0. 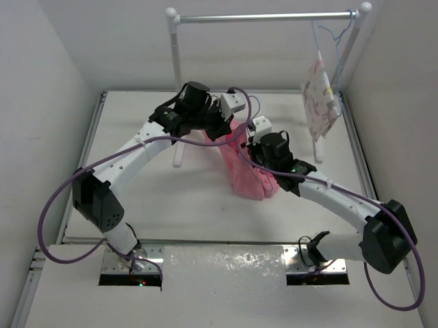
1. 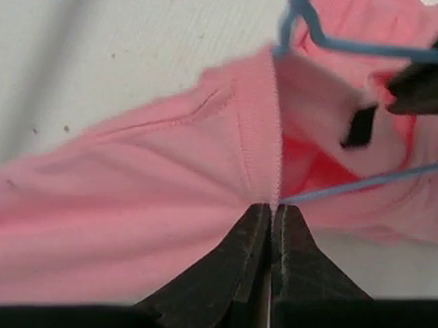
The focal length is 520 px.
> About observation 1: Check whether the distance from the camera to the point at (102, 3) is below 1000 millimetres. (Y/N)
Y
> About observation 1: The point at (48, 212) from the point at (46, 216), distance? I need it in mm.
3
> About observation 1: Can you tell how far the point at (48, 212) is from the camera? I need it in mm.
336
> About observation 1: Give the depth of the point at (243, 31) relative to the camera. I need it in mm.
422
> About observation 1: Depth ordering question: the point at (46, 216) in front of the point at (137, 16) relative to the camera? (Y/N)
Y
